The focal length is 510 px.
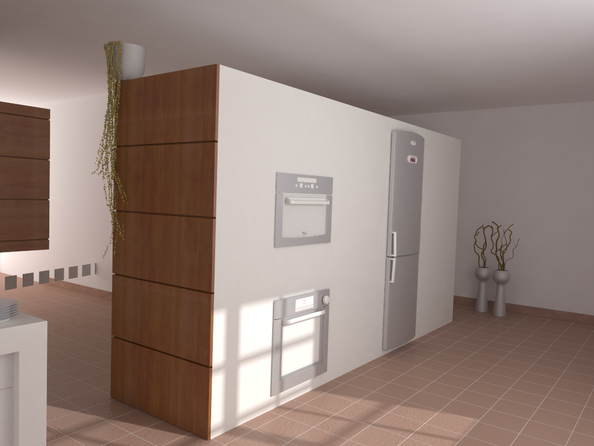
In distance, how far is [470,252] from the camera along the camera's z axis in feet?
21.7

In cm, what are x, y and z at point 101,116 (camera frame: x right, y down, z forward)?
(-239, -130, 628)

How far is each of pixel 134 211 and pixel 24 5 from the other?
1544 millimetres

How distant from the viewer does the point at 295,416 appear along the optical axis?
10.2 ft

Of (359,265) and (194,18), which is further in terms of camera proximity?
(359,265)

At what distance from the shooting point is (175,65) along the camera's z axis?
15.6ft

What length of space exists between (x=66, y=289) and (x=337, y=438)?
203 inches

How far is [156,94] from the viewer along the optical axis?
2964 millimetres

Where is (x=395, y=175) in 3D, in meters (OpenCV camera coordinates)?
(0.82, -0.39, 4.28)

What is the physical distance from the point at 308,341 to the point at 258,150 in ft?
4.42

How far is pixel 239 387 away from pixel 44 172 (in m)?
2.69

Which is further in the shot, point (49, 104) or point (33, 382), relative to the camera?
point (49, 104)

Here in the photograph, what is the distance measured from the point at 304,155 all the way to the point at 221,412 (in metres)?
1.62

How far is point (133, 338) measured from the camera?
3144mm

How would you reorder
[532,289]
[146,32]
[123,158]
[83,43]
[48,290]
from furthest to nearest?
[48,290] > [532,289] > [83,43] > [146,32] > [123,158]

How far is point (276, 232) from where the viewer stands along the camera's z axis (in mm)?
3118

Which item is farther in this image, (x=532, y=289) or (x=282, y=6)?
(x=532, y=289)

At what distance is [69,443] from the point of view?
106 inches

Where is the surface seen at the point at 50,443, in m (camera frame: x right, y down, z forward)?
(-1.28, 1.15, 2.68)

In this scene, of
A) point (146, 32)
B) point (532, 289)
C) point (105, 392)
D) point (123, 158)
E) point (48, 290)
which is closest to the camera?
point (123, 158)

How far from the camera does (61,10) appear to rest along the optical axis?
3.38 metres

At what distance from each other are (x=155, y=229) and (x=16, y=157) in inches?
78.3

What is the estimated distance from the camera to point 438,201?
17.0ft
